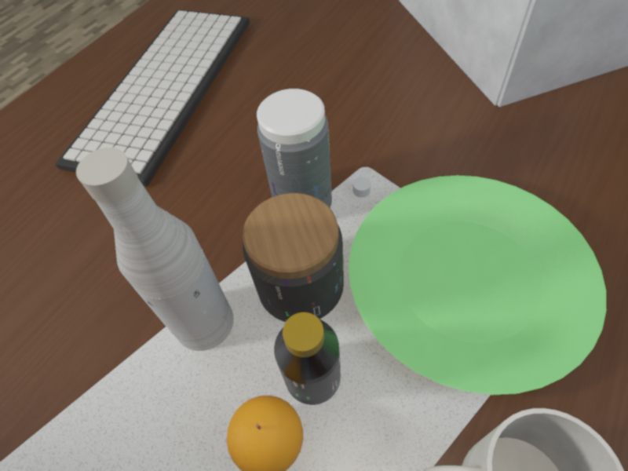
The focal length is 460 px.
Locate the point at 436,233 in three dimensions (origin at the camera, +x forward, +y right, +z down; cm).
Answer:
(50.0, 13.3, -0.2)

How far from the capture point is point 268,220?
40.0 cm

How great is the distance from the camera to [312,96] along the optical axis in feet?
1.419

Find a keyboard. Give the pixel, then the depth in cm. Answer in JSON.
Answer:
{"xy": [159, 92], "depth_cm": 64.7}

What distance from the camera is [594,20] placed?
54.6 cm

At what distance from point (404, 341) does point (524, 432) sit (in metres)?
0.118

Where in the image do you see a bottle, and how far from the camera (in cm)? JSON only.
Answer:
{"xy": [308, 359], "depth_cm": 34.2}

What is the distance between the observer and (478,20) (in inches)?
23.11

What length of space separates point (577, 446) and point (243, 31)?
0.699m

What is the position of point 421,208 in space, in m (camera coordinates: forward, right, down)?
(0.511, 0.120, -0.030)

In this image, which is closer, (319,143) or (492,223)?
(319,143)

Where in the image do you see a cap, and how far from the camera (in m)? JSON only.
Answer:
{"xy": [361, 187], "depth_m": 0.531}

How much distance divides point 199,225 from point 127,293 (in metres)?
0.107

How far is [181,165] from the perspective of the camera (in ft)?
1.931

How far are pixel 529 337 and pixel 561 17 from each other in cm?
36.5

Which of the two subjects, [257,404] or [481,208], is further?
[481,208]

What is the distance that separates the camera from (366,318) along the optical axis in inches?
17.00

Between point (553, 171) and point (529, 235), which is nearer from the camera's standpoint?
point (529, 235)

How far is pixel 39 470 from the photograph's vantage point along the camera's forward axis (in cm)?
39.6

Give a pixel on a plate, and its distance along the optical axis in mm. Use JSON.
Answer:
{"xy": [477, 285], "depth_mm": 463}

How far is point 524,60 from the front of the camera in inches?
21.98
